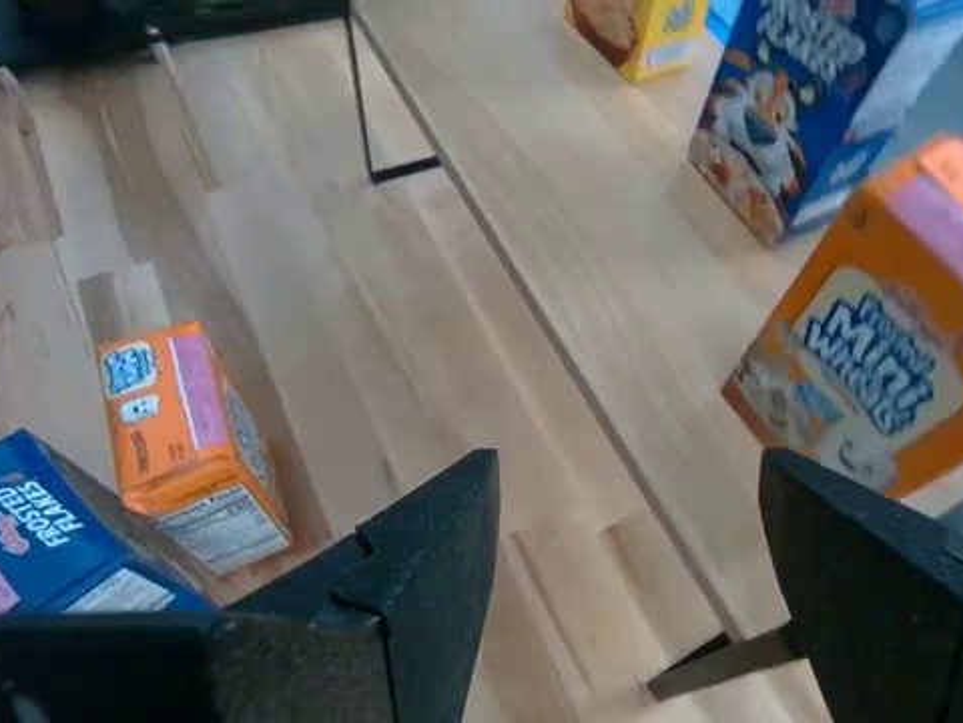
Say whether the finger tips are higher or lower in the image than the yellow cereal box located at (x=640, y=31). lower
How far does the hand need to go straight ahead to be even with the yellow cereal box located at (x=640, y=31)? 28.4 centimetres
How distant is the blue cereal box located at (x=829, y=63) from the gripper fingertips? 20.9 centimetres
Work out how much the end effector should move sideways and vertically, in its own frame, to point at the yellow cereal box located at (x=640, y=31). 2.3 centimetres right and 9.9 centimetres up
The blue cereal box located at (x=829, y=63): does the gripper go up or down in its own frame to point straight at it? up
